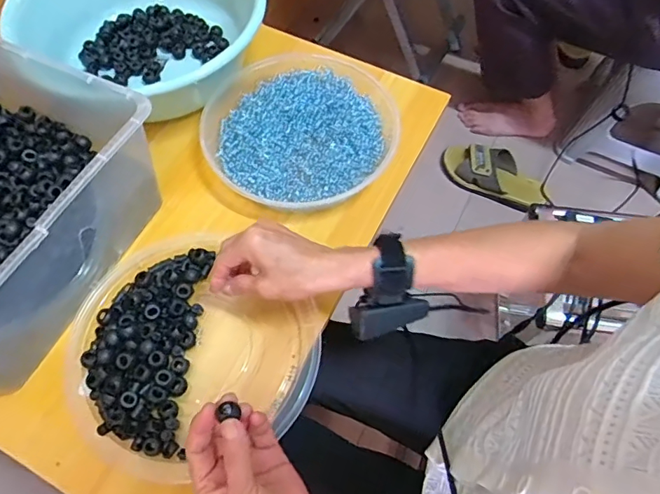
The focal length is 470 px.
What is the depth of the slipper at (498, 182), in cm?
113.1
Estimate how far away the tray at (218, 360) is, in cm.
45.7
